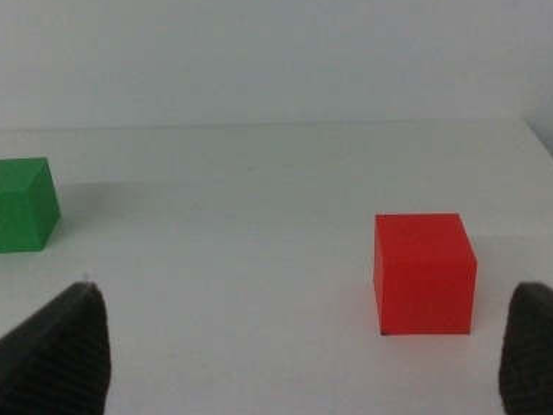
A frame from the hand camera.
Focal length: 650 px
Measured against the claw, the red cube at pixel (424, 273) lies right.
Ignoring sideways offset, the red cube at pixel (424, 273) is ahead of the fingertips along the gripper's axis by 20.7 cm.
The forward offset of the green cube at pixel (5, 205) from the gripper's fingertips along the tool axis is 30.9 cm.
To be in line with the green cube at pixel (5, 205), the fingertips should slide 19.0 cm left.
